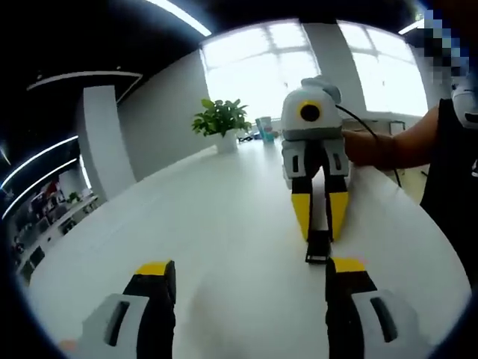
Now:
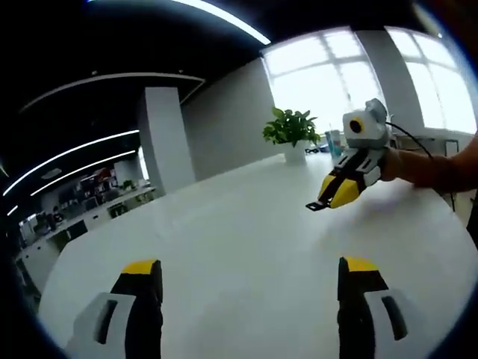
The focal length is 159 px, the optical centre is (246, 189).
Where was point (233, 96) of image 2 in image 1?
[169, 90]
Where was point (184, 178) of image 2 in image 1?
[124, 181]
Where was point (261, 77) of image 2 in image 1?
[198, 69]
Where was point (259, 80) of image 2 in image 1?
[195, 73]
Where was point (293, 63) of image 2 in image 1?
[231, 54]
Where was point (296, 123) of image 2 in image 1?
[226, 112]
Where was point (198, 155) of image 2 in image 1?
[135, 155]
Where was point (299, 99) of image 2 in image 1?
[234, 90]
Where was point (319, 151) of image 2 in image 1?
[253, 139]
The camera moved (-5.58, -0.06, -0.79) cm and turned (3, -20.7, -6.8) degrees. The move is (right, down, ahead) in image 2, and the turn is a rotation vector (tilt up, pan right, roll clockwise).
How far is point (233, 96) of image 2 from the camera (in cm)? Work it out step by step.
In image 1: (169, 90)
Lens distortion: too large to triangulate
Estimated depth ≈ 253.9 cm
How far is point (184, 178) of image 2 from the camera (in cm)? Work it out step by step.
In image 1: (124, 181)
Lens distortion: too large to triangulate
Estimated depth ≈ 257.0 cm
